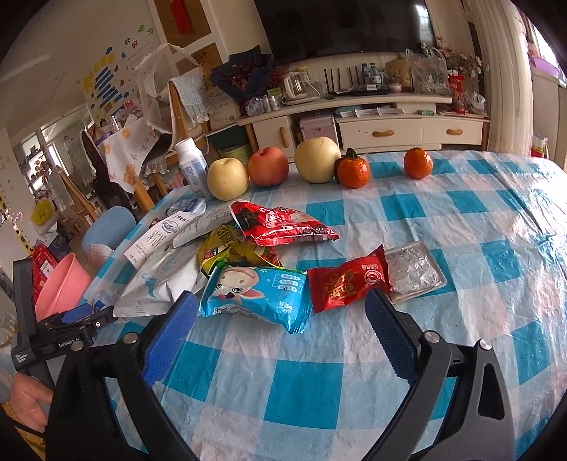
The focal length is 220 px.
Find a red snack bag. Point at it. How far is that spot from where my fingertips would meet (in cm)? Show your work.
Where the fingertips would meet: at (282, 291), depth ~ 12.9 cm
Red snack bag: at (278, 226), depth ~ 21.9 cm
Forward = object depth - fingertip depth = 21.9 - 12.9 = 9.0 cm
Right of the fingertips ~ -0.3 cm
Down from the fingertips ~ -4.2 cm
Distance = sqrt(forward**2 + right**2 + down**2) = sqrt(9.0**2 + (-0.3)**2 + (-4.2)**2) = 9.9 cm
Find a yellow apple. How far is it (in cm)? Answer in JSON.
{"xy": [227, 179], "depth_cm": 36.8}
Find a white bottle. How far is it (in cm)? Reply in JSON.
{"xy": [191, 160], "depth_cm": 37.6}
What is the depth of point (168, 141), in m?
1.331
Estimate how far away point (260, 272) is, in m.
0.208
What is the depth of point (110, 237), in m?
0.627
